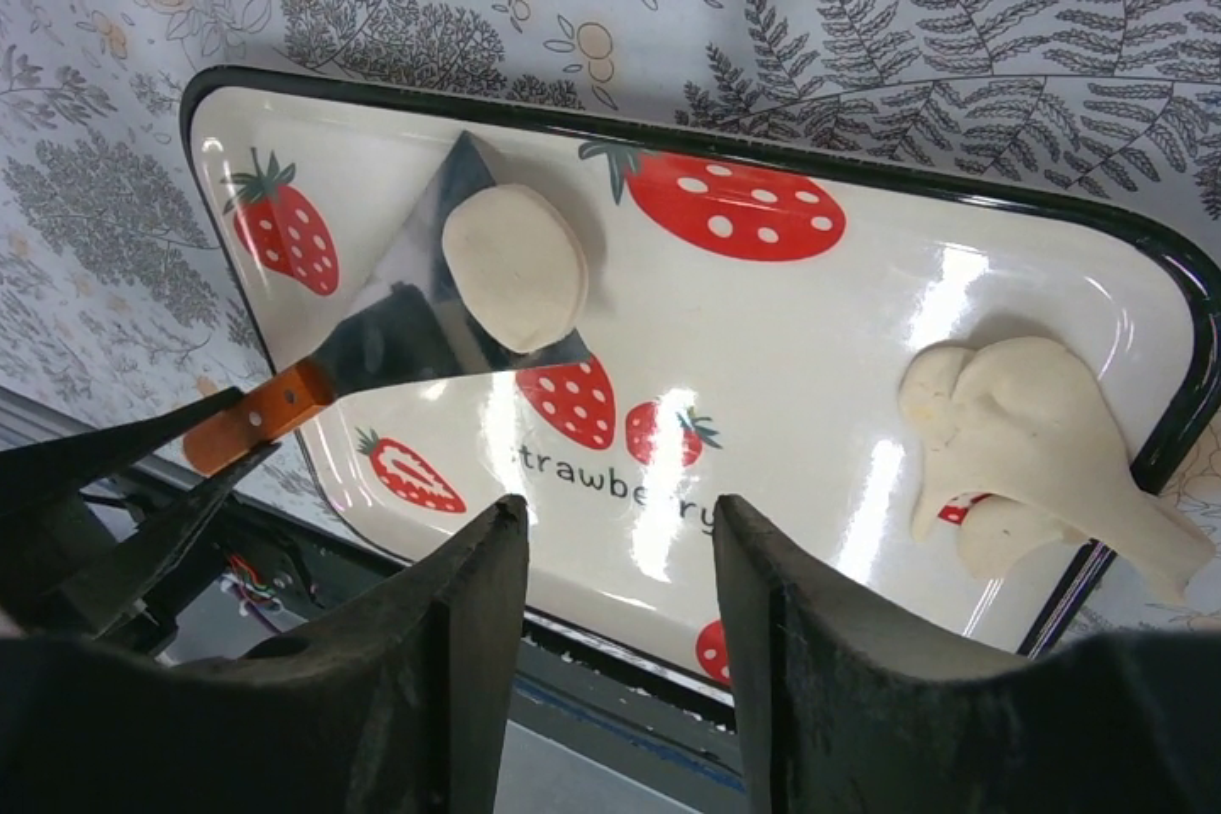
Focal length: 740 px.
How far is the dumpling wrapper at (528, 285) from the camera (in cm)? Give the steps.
Actual size ≈ 5.5 cm
Edge pixels: (475, 193), (560, 340)
Apparent size = √((560 − 475)² + (340 − 193)²) = 170 px
Depth = focal length × actual size ÷ apparent size = 740 × 5.5 ÷ 170 = 23.9 cm
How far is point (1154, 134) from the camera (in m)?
0.165
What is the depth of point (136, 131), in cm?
32.1
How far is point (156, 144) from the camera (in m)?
0.320
